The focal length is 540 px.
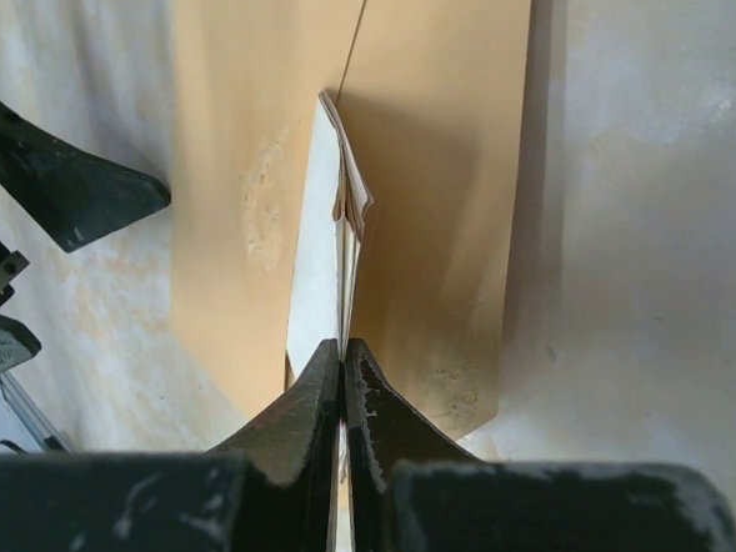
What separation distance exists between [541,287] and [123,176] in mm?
183

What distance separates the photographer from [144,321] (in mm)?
304

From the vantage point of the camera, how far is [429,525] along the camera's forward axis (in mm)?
31

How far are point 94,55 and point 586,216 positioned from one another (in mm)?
238

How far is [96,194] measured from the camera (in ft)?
0.777

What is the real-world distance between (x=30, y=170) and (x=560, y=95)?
0.229m

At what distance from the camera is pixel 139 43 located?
216mm

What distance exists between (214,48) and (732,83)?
0.502 feet

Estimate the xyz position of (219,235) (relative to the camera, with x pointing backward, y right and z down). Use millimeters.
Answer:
(-217, -60, -16)

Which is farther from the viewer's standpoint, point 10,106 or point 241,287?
point 10,106

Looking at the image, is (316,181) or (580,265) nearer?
(580,265)

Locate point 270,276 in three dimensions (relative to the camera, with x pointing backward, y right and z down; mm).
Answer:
(-200, -36, 0)

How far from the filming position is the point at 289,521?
0.048 metres

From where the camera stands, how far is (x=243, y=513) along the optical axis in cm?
3.4

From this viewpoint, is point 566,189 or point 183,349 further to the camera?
point 183,349

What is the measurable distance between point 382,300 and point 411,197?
0.106 ft

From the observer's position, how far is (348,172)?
132 mm

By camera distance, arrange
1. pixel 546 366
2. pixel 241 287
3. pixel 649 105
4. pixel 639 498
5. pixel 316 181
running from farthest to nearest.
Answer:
pixel 241 287 → pixel 316 181 → pixel 546 366 → pixel 649 105 → pixel 639 498

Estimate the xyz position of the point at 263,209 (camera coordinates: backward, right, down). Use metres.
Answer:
(-0.192, -0.037, -0.024)

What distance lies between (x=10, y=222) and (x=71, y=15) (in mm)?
266

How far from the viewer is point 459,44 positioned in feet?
0.396

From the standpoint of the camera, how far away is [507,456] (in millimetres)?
148

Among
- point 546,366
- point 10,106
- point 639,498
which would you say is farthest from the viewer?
point 10,106
